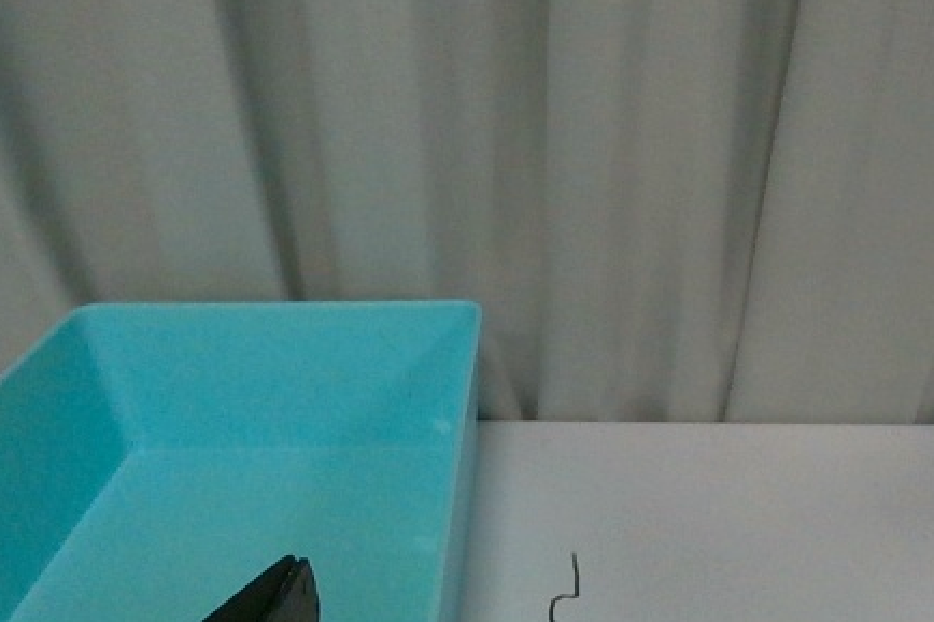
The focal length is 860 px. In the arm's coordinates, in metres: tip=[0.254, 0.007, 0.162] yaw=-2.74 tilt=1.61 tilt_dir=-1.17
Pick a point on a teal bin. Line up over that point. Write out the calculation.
Teal bin: pixel (252, 311)
Where the gripper would land: below the image
Offset right in the image ≈ -0.192 m
Offset up in the image ≈ 0.384 m
Image right, in the arm's axes = (cos(yaw), sin(yaw)) = (cos(-2.74), sin(-2.74)) = (-0.920, -0.391)
Image up, in the arm's axes = (-sin(yaw), cos(yaw)) = (0.391, -0.920)
Move = offset right * image right + offset up * image up = -0.192 * (-0.920, -0.391) + 0.384 * (0.391, -0.920) = (0.327, -0.278) m
New position = tip + move = (0.254, 0.007) + (0.327, -0.278) = (0.581, -0.271) m
Distance to move = sqrt(0.327^2 + (-0.278)^2) = 0.429 m
Lined up already (within 0.02 m)? 0.429 >= 0.02, so no
